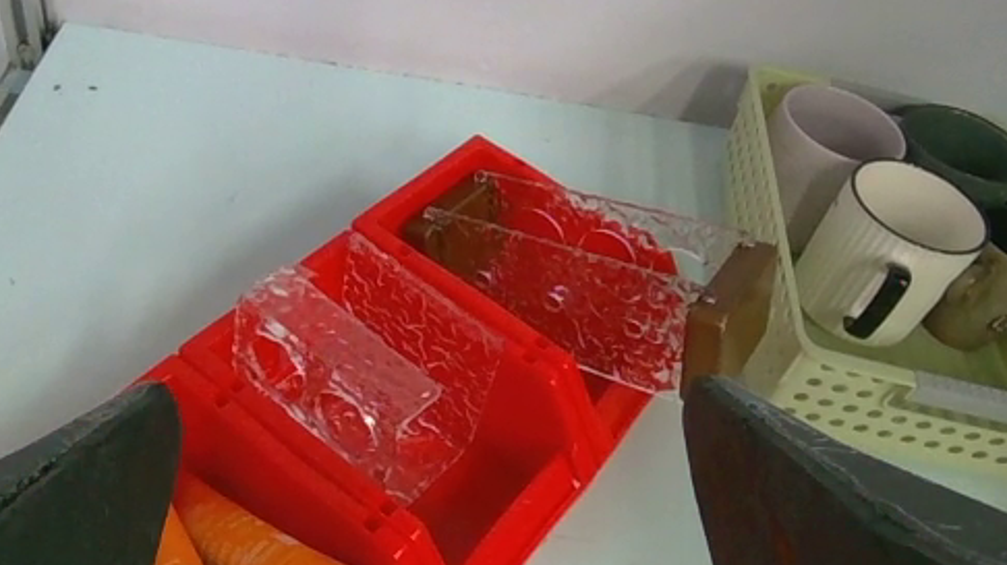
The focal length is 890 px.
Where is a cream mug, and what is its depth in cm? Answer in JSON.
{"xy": [898, 239], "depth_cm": 52.4}
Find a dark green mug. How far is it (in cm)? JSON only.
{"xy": [958, 145], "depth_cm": 63.7}
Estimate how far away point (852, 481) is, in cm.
9.4
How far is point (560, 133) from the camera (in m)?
0.708
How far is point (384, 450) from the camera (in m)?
0.388
